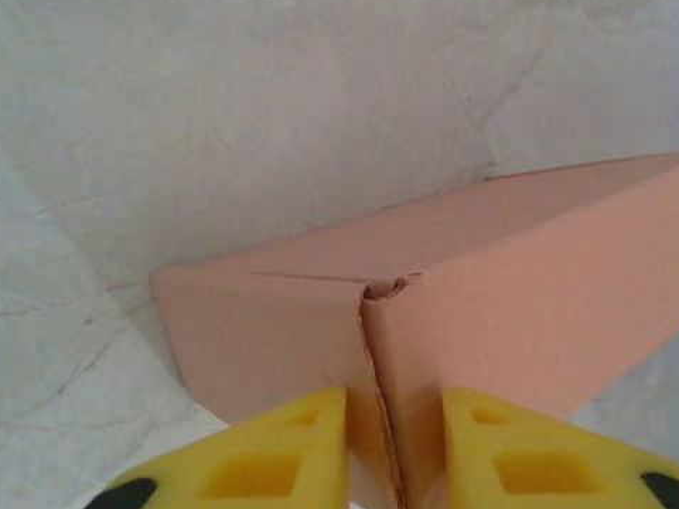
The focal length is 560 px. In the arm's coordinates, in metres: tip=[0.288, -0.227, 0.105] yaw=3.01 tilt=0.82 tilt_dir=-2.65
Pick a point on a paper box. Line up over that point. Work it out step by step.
Paper box: pixel (525, 287)
Spot straight below the gripper: (394, 418)
Error right in the image: about 0.033 m
Error up in the image: about 0.018 m
Image right, in the arm's axes = (cos(yaw), sin(yaw)) = (cos(3.01), sin(3.01)) = (-0.991, 0.131)
Image up, in the arm's axes = (-sin(yaw), cos(yaw)) = (-0.131, -0.991)
Move = error right * image right + error up * image up = 0.033 * (-0.991, 0.131) + 0.018 * (-0.131, -0.991) = (-0.035, -0.014) m
Goal = tip + move = (0.288, -0.227) + (-0.035, -0.014) = (0.253, -0.241) m
Distance to move = sqrt((-0.035)^2 + (-0.014)^2) = 0.038 m
Lined up to begin with (within 0.02 m)? 0.038 >= 0.02, so no
